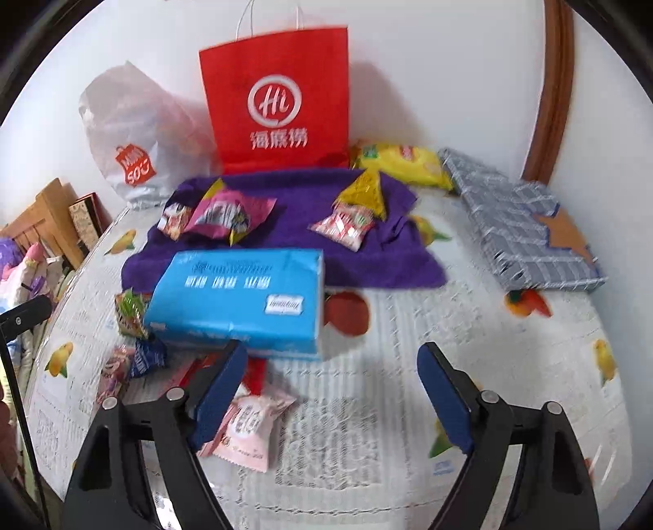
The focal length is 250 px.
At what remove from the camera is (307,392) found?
0.189m

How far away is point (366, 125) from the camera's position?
432mm

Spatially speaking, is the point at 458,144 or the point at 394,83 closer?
the point at 394,83

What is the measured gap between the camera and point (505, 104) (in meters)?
0.348

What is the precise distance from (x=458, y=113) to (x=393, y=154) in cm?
19.7

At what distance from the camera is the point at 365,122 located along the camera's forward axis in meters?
0.428

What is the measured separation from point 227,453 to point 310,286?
0.146m

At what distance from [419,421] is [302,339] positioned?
0.115 metres

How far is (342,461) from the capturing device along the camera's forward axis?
0.482 feet

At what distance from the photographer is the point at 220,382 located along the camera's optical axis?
0.078 metres

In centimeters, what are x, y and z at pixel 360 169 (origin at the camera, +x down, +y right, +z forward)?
(-17.2, 4.4, 37.3)

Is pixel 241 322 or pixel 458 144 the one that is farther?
pixel 458 144

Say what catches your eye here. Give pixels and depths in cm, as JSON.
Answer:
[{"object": "pink packet", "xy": [253, 428], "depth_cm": 14.8}, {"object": "purple towel", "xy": [294, 196], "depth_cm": 37.8}, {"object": "red paper bag", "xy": [278, 98], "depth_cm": 29.4}, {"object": "blue tissue pack", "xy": [241, 302], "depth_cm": 17.8}, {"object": "folded checked cloth", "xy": [527, 228], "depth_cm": 30.5}, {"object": "yellow chip bag", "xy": [404, 163], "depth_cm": 39.1}]

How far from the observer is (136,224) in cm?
36.5

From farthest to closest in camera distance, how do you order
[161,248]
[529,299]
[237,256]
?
[161,248]
[529,299]
[237,256]

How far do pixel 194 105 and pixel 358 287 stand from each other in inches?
19.69

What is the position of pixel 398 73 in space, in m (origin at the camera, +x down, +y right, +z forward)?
(-0.387, 0.124, 0.346)

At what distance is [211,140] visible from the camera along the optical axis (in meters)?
0.393
